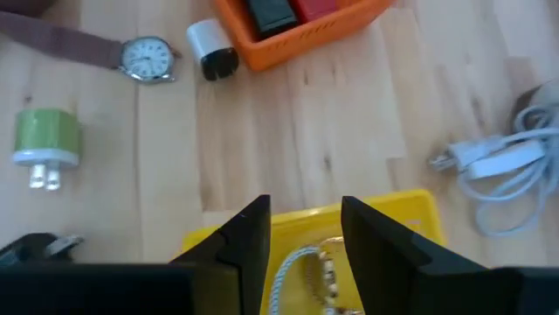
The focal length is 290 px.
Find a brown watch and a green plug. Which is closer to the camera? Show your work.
Brown watch: at (141, 57), depth ~ 22.4 cm
Green plug: at (47, 127), depth ~ 18.2 cm
Depths: 18.2 < 22.4
Closer to the camera: green plug
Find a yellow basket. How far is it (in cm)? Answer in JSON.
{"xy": [410, 202], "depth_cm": 18.1}
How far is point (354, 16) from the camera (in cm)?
21.8
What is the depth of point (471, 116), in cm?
26.6
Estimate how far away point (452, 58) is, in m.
0.278
